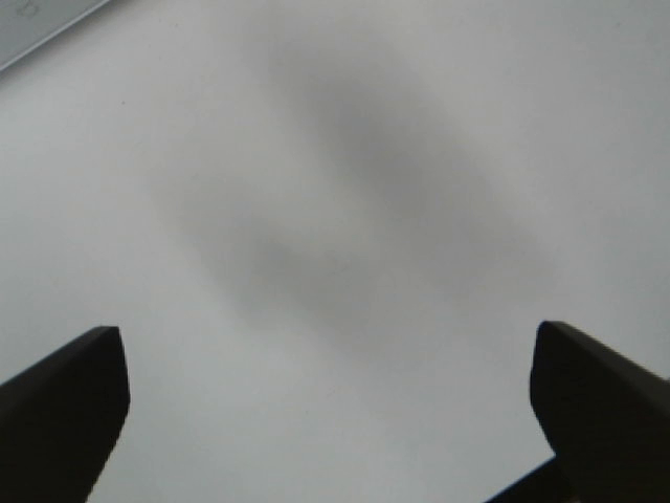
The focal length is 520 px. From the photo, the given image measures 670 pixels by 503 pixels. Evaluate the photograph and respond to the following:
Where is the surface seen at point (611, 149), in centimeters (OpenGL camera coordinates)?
(13.6, 3.9, -25.4)

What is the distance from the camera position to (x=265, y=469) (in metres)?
0.26

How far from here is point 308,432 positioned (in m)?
0.26

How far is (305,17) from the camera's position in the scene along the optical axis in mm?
263

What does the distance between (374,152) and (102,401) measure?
183 mm

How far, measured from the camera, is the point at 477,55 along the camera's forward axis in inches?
10.15

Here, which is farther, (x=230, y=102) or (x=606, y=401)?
(x=230, y=102)

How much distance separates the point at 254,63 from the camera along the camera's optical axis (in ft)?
0.87

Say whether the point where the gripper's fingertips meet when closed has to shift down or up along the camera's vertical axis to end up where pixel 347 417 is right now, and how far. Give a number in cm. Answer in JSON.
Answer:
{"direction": "down", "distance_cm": 6.3}

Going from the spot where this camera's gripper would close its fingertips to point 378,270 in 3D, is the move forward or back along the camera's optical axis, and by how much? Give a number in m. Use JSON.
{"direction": "forward", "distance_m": 0.139}

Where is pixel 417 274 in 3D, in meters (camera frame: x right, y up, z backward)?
(0.042, -0.023, -0.259)

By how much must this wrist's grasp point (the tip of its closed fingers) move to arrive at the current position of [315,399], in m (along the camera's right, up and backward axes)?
(-0.009, -0.054, -0.140)

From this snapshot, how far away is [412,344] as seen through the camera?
25.8cm

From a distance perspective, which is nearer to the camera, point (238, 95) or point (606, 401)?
point (606, 401)

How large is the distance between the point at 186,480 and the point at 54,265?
129 millimetres

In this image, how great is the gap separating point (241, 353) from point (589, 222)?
18.5 cm

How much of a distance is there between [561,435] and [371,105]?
0.19 metres

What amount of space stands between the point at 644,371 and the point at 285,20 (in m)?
0.23

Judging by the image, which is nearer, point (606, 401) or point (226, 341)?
point (606, 401)

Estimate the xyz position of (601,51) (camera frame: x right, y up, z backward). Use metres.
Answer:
(0.131, 0.086, -0.255)

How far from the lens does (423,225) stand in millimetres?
259

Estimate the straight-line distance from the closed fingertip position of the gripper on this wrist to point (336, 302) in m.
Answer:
0.14

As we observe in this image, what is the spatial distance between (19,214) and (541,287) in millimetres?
267

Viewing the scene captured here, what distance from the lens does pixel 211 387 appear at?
0.26 m

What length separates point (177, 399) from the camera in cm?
26.5
